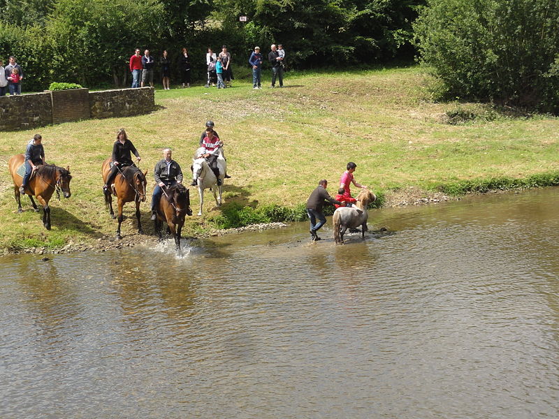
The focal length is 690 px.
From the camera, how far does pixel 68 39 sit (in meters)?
37.3

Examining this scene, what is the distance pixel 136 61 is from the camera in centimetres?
3394

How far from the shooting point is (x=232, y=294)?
14.2m

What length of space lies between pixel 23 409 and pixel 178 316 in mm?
3859

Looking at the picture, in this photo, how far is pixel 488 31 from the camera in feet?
109

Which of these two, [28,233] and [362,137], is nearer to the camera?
[28,233]

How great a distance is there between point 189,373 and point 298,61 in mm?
34166

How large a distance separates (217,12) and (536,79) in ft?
65.2

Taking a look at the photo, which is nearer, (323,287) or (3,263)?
(323,287)

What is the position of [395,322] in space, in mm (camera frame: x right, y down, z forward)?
(2068, 2018, 12336)

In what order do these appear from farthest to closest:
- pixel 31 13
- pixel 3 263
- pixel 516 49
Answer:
pixel 31 13
pixel 516 49
pixel 3 263

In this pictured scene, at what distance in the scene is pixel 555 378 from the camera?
9.95 metres

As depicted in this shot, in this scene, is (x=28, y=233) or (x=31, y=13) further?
(x=31, y=13)

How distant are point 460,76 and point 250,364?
27499 mm

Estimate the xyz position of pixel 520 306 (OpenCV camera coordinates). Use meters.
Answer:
(4.45, 1.80, 12.72)

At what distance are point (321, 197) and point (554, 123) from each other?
18624 mm

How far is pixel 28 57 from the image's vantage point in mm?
36656

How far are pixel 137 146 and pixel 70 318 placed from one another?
1362 centimetres

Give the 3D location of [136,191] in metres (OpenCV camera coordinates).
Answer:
(-3.83, -0.48, 18.50)

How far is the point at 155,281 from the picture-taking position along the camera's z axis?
1545 cm

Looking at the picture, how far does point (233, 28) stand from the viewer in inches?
1686

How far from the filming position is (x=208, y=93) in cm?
3438

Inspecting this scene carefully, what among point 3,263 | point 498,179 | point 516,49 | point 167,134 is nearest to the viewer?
point 3,263
